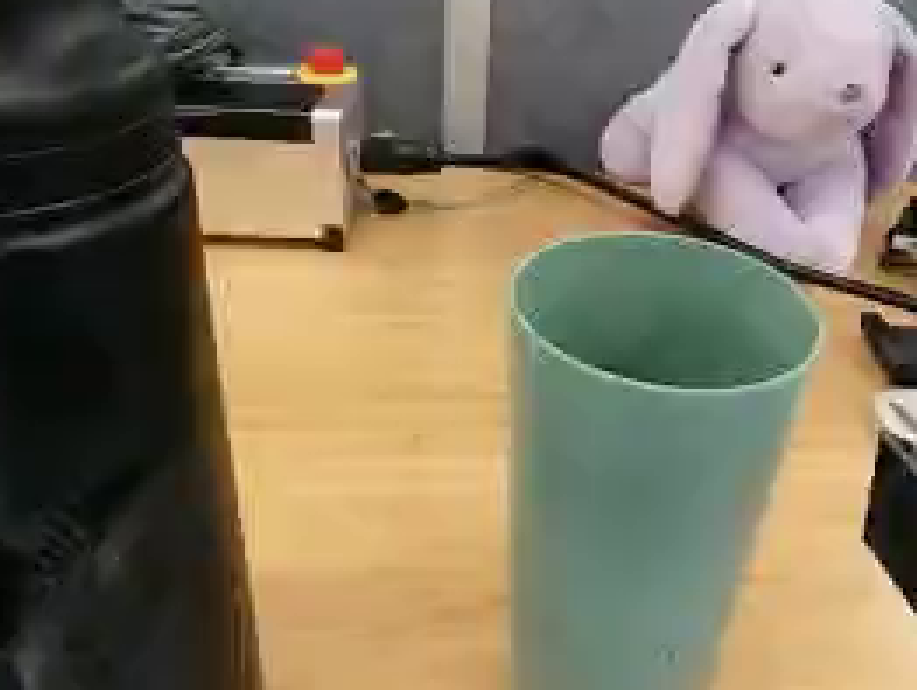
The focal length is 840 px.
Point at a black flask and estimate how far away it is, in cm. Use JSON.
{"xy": [1, 190], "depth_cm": 15.3}
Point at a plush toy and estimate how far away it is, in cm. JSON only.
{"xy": [785, 110], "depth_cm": 58.2}
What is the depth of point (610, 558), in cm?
22.7
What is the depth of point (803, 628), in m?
0.342
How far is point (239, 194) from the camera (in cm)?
58.7
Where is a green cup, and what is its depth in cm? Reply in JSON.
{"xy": [663, 348], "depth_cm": 28.2}
